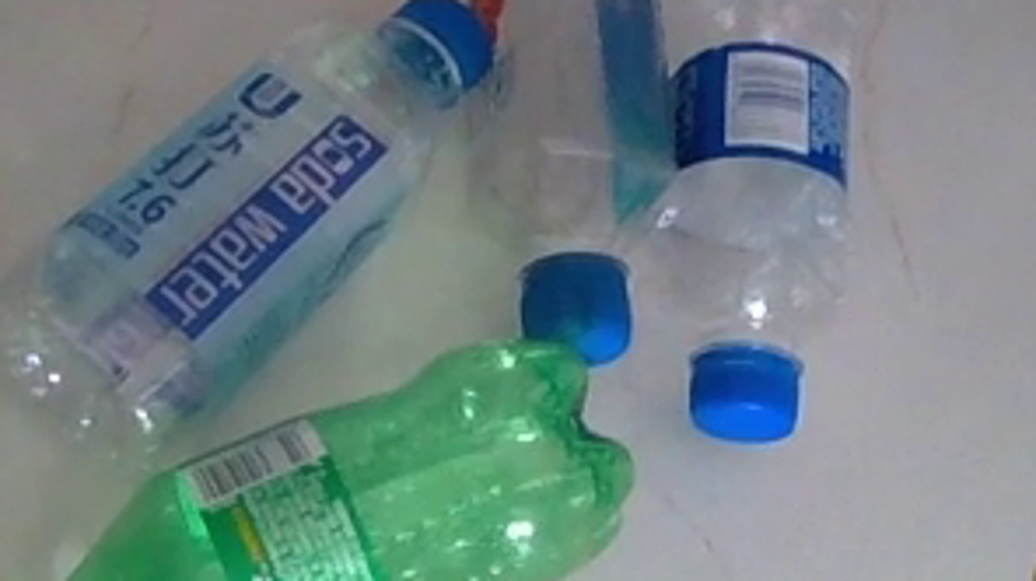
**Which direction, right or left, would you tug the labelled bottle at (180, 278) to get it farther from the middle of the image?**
left

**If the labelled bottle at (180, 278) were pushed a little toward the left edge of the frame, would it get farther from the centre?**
yes

